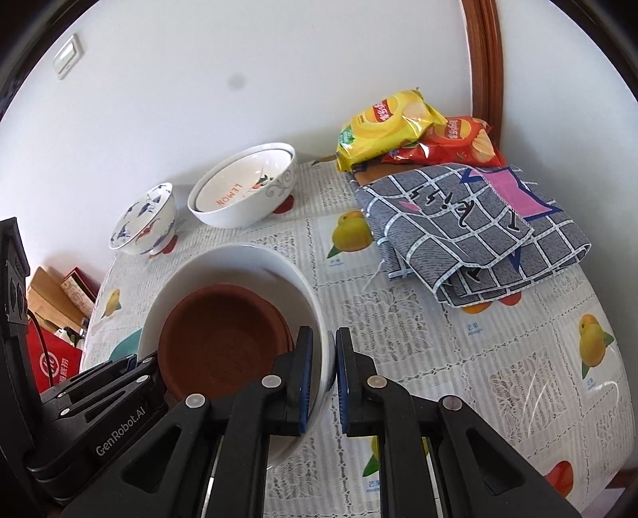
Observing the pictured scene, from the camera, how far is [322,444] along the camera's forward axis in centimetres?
17.9

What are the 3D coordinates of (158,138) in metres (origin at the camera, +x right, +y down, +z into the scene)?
(-0.343, -0.277, 0.368)

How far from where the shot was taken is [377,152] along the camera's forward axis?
0.34 m

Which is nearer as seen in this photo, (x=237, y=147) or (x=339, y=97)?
(x=339, y=97)

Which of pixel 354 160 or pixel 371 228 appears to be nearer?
pixel 371 228

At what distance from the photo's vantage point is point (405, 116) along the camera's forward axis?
0.29m

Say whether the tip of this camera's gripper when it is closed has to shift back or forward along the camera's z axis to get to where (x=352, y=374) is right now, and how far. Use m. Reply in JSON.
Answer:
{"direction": "back", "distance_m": 0.049}

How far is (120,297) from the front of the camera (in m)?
0.37

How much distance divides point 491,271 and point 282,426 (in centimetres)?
24.5

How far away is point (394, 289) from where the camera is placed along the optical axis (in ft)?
0.83

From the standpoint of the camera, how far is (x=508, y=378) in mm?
165

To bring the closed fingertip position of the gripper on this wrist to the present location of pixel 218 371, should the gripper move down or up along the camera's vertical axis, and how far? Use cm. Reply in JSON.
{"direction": "down", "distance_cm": 1.9}

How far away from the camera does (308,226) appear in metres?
0.34

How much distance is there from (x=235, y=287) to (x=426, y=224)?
7.53 inches

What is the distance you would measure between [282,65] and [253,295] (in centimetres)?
43.1

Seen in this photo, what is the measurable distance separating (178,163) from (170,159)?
0.02 metres

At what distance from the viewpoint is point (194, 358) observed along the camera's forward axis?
11.8 cm

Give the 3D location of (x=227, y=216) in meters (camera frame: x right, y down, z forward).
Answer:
(-0.135, -0.077, 0.320)

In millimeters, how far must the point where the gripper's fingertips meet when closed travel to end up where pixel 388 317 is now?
126

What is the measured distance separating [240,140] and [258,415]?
495 mm

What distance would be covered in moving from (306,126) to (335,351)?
0.46 m

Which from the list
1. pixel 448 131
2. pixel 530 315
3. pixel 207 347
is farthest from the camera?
pixel 448 131

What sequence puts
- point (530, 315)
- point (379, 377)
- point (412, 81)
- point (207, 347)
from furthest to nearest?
point (412, 81)
point (530, 315)
point (207, 347)
point (379, 377)

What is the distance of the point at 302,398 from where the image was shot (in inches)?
2.84

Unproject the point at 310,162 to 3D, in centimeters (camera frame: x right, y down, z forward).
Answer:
(-2.8, -22.0, 45.9)

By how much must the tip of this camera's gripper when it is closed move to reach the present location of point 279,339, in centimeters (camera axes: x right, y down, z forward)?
(-2.3, -0.3, -1.3)
